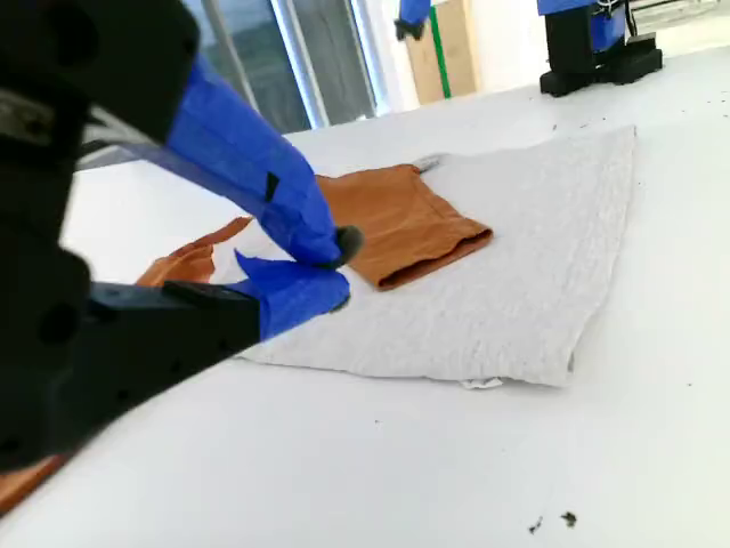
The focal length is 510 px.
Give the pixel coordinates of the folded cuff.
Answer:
[399,228]

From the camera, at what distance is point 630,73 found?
22.49 inches
